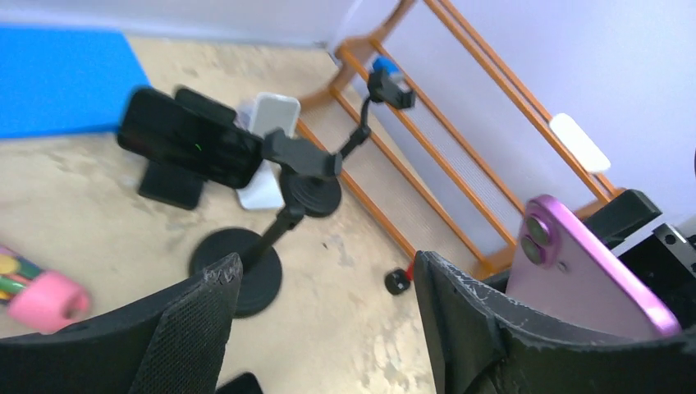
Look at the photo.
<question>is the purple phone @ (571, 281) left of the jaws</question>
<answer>no</answer>
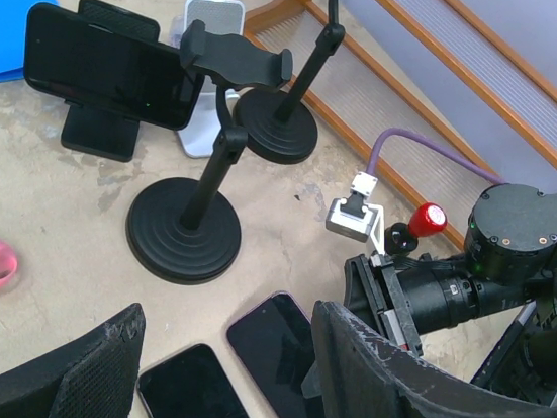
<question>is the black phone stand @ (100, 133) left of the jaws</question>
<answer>yes</answer>
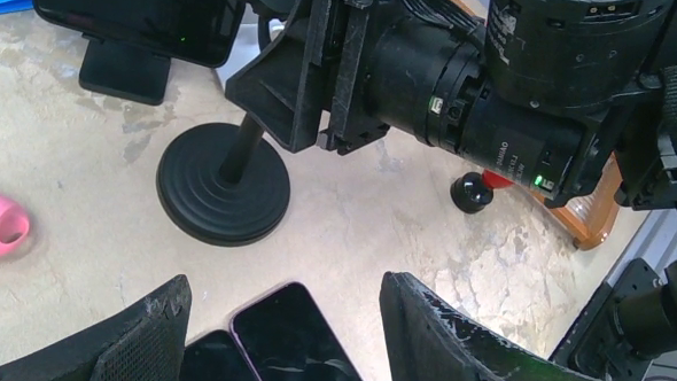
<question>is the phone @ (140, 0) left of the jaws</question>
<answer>yes</answer>
